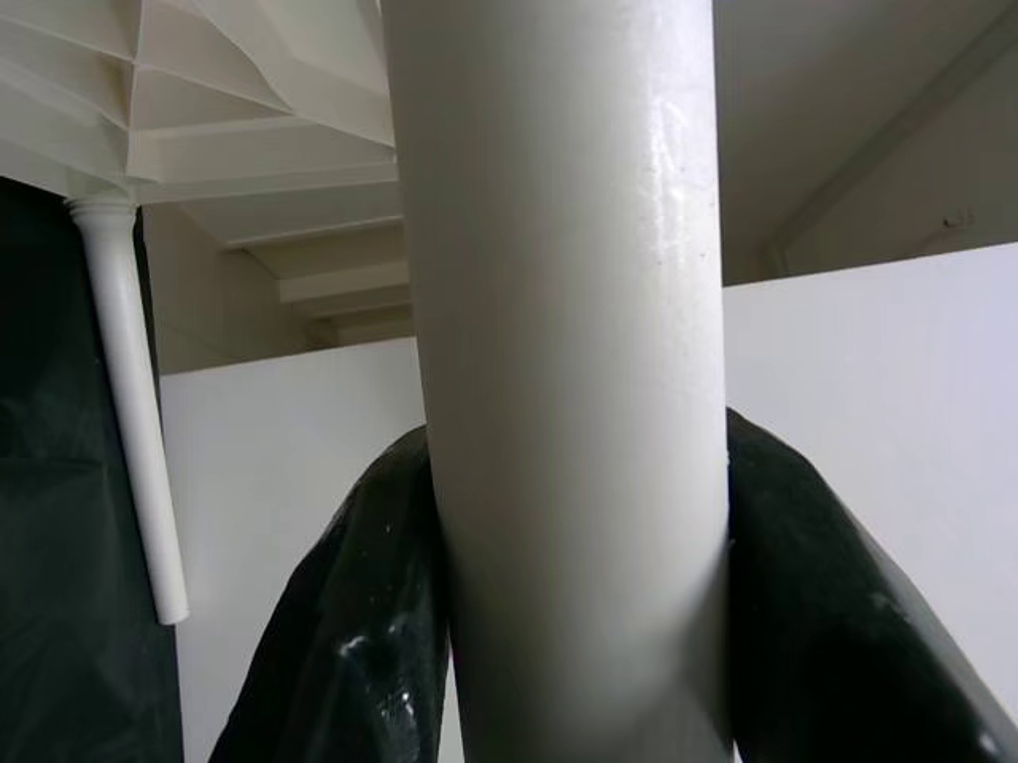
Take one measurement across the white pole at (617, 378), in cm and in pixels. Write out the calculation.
Real size: about 3.1 cm
Edges: (425, 385), (722, 375)
Size in the image = sqrt((722 - 425)^2 + (385 - 375)^2) = 297 px
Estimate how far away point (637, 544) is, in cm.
6.1
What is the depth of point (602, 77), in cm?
5.6
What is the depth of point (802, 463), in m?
0.070
